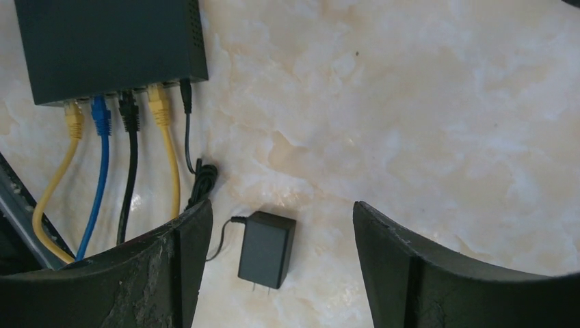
(1) The black power adapter seen at (269,232): how wide? Roughly is fine. Tell me briefly.
Solution: 4 cm, roughly.
(2) So how long's the black power adapter seen at (269,232)? Roughly is fine. Tell me briefly.
Solution: Around 5 cm long.
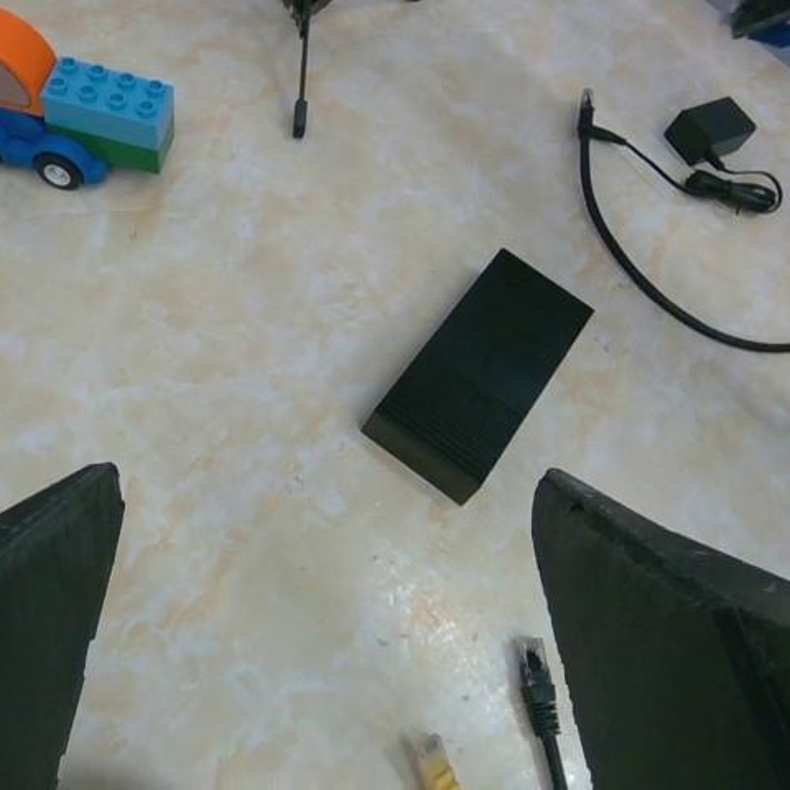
(3) The small black power adapter seen at (711,127): how wide? Roughly is fine. Tell me briefly.
Solution: 6 cm, roughly.
